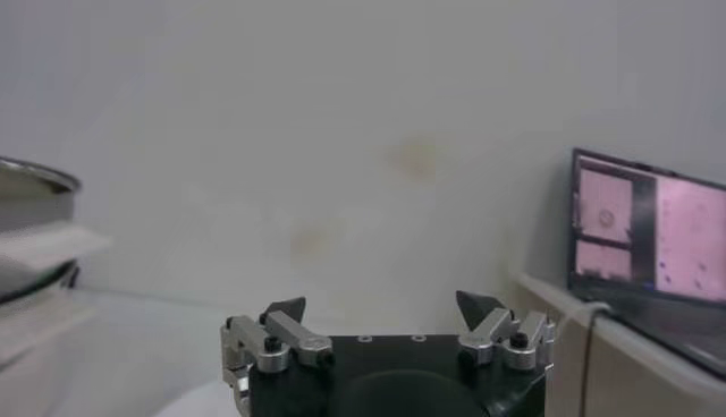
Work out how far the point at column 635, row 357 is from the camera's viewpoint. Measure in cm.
About 44.3cm.
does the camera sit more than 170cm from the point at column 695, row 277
No.
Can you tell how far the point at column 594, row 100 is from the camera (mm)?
About 714mm.
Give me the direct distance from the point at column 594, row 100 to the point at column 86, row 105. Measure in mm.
About 891mm.
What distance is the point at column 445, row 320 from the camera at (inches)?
About 28.4in.
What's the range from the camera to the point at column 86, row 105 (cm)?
About 57.9cm.
